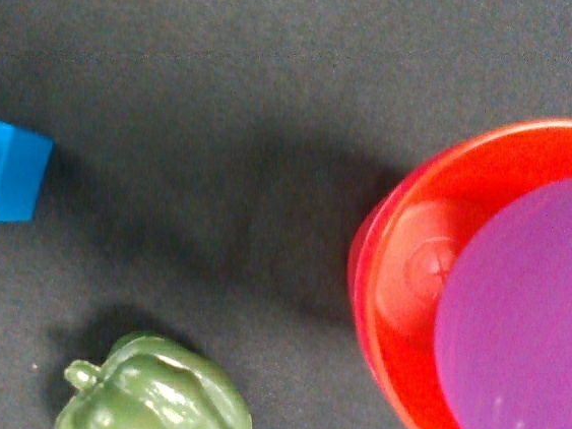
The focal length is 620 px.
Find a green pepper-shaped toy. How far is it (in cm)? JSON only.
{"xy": [157, 399], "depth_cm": 18.8}
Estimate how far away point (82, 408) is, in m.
0.191
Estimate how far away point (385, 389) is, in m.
0.132
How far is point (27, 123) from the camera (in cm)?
23.0
